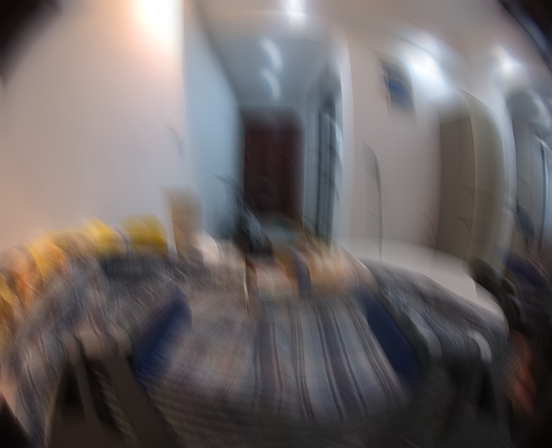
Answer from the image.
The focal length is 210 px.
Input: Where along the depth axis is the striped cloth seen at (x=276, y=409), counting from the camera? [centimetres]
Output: approx. 12.5 centimeters
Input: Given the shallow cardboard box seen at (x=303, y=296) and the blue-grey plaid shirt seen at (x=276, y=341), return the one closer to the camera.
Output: the blue-grey plaid shirt
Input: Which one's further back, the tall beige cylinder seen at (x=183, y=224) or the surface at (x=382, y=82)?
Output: the surface at (x=382, y=82)
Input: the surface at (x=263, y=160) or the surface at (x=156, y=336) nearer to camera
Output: the surface at (x=156, y=336)
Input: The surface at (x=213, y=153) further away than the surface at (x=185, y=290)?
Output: yes
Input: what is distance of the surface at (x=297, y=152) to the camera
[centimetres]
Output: approx. 399.3 centimeters
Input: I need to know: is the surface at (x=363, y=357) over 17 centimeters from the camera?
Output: yes
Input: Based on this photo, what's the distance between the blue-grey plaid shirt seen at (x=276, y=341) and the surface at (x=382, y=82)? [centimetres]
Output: approx. 197.5 centimeters
